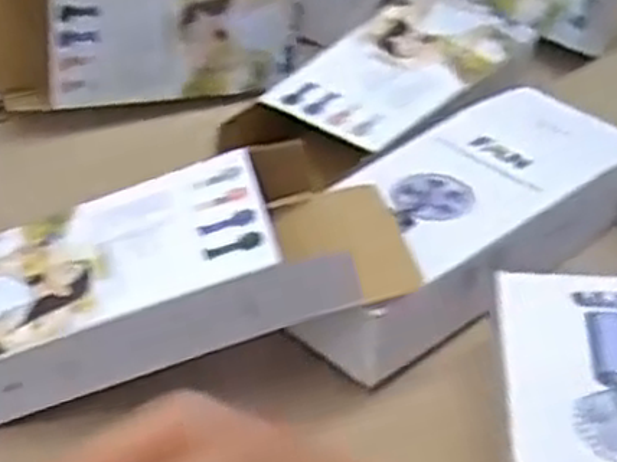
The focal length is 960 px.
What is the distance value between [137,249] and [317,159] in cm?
18.1

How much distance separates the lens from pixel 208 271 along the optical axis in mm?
484

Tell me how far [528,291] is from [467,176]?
0.103 meters

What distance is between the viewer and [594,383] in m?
0.499

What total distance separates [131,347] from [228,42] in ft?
1.031

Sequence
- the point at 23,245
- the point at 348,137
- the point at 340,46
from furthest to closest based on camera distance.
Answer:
1. the point at 340,46
2. the point at 348,137
3. the point at 23,245

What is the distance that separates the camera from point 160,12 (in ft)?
2.276

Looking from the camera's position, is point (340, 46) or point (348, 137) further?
point (340, 46)

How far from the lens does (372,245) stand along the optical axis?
21.46 inches

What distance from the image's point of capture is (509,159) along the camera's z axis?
2.076 ft

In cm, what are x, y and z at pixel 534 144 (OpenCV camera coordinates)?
(13.0, -5.0, 64.3)

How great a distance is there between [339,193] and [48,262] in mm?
177

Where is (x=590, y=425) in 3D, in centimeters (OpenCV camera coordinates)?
(12.6, 9.2, 48.1)

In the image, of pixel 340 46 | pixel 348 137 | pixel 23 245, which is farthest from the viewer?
pixel 340 46

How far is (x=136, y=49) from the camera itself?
702mm

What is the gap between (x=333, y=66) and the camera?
0.709m

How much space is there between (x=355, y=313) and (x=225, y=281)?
3.29 inches

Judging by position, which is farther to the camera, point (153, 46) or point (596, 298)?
point (153, 46)

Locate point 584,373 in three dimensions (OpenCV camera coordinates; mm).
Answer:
(128, 71, 504)

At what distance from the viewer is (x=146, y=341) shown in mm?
493

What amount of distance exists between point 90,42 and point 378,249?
0.282 metres

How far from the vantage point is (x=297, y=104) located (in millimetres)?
675
